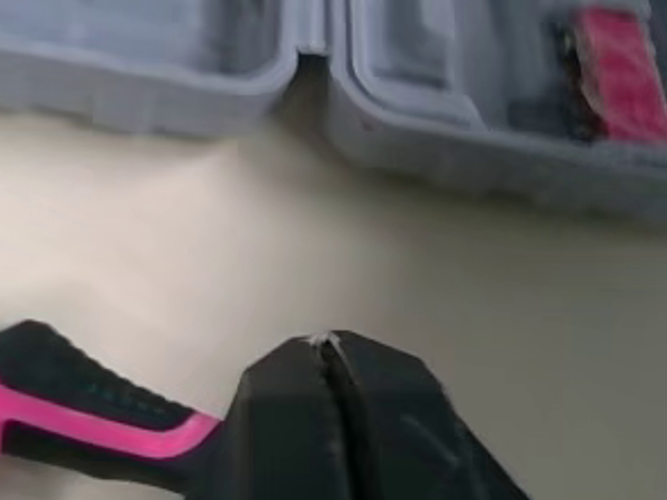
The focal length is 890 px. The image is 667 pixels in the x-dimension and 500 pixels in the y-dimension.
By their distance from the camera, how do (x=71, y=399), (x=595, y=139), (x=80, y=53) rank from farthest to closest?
1. (x=595, y=139)
2. (x=80, y=53)
3. (x=71, y=399)

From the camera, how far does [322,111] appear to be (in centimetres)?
20.7

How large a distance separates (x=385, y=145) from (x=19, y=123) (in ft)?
0.255

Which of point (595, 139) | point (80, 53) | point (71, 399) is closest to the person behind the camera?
point (71, 399)

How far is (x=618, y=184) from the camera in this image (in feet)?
0.672

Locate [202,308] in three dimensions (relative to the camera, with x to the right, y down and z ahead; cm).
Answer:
(-2.5, 1.1, 16.6)

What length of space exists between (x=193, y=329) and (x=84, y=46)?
74 mm

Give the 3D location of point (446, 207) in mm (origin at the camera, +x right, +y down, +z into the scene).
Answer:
(25, -9, 202)

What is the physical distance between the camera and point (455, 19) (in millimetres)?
229

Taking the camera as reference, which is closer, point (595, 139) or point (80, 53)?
point (80, 53)

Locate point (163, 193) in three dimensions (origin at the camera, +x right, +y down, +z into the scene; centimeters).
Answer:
(-3.5, -1.2, 18.0)

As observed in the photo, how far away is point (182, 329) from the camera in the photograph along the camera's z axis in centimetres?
16.2

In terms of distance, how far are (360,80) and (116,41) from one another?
0.055 meters

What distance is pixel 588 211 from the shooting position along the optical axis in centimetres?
21.2

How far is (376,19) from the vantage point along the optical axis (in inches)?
8.53

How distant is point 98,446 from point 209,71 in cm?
9.3

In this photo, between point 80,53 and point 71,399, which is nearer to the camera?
point 71,399

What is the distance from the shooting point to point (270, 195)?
187 mm

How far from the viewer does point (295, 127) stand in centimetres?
20.2

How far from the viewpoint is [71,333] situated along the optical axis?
0.157m

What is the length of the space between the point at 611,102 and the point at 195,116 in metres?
0.099

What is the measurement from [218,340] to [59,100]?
6.2 cm
